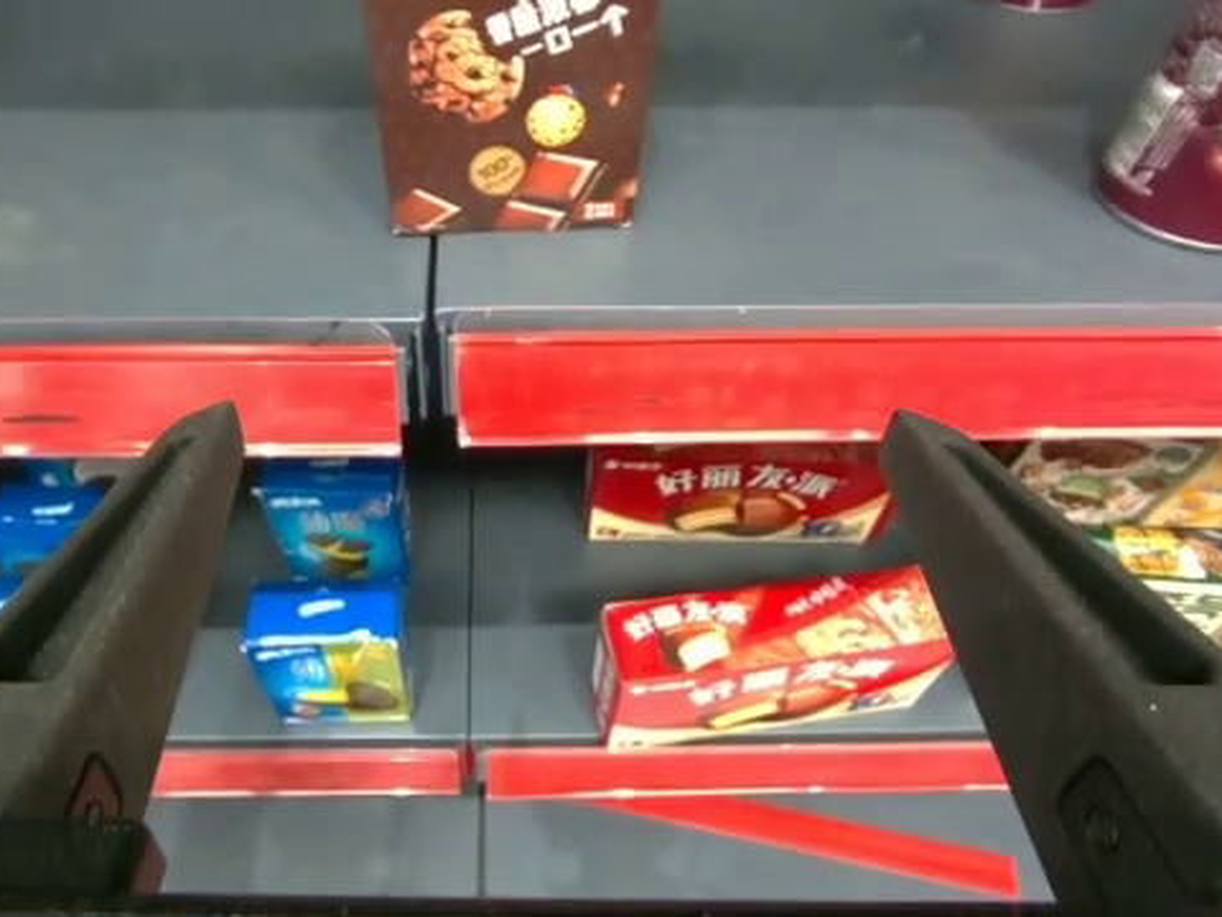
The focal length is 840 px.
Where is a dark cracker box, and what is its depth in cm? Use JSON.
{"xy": [515, 80], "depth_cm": 27.0}
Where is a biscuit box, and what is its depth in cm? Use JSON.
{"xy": [762, 658], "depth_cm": 54.3}
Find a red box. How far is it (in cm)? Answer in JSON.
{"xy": [785, 492], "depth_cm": 67.0}
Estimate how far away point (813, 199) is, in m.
0.330
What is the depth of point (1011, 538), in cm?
9.5
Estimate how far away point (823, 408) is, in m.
0.298
